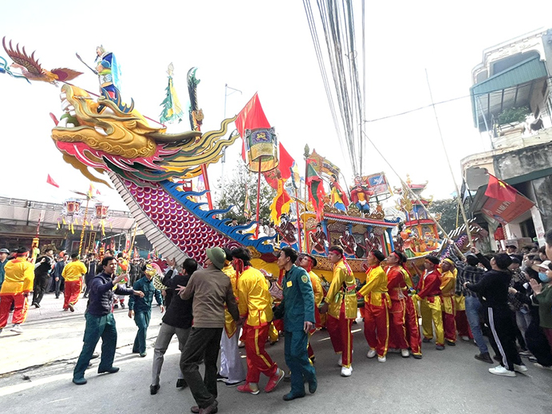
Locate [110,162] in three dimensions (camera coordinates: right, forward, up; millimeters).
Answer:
(-2173, 3808, 585)

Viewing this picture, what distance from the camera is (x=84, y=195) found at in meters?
20.2

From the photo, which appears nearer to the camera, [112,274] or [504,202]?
[112,274]

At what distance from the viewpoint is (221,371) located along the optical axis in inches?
152

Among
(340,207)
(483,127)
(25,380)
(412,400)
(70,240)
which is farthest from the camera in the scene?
(70,240)

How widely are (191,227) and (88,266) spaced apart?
9.73m

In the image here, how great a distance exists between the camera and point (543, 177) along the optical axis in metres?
9.14

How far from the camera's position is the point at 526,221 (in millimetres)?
11609

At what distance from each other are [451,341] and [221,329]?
431 centimetres

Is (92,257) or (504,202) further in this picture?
(92,257)

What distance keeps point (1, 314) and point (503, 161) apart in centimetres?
1443

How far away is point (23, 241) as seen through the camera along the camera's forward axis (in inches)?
736

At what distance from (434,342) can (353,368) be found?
2251 millimetres

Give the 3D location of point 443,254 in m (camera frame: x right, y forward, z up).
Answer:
(3.85, 6.93, -1.10)

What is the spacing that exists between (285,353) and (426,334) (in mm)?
3486

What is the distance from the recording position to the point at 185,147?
4243 mm

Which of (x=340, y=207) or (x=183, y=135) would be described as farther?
(x=340, y=207)

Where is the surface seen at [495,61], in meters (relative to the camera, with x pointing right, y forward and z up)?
(9.88, 13.52, 6.58)

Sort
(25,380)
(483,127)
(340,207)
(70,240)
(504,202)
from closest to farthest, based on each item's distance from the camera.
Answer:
(25,380) → (340,207) → (504,202) → (483,127) → (70,240)

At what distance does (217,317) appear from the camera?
112 inches

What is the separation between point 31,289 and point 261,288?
5419mm

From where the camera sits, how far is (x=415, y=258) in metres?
6.80

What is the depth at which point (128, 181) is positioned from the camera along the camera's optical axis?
3.97 meters
